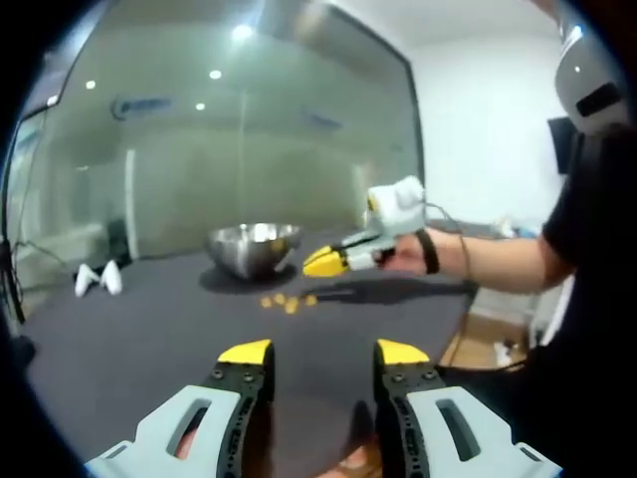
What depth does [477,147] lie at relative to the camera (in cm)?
114.2

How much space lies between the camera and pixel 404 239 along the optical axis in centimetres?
28.1

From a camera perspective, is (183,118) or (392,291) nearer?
(392,291)

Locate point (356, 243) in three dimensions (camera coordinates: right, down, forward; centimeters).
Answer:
(4.9, 0.2, 32.7)

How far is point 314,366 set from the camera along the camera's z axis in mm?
170

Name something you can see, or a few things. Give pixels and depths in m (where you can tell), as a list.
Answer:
- stainless steel bowl [253, 247]: 0.312 m
- dark table [129, 339]

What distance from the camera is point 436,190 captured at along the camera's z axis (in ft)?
4.849

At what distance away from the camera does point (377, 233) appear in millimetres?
320

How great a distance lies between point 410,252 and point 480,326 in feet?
5.023

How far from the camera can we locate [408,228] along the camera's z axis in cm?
27.6

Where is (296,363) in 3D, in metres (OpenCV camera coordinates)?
(-0.027, 0.114, 0.173)

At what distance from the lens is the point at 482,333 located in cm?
111.4

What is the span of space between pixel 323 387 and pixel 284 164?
2.618ft

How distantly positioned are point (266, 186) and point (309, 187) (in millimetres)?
199

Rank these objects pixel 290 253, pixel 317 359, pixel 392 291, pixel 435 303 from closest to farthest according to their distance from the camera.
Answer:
pixel 317 359 → pixel 435 303 → pixel 392 291 → pixel 290 253

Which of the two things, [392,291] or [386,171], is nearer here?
[392,291]

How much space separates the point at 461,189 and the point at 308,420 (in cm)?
167.6

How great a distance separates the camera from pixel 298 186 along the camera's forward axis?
85.3cm
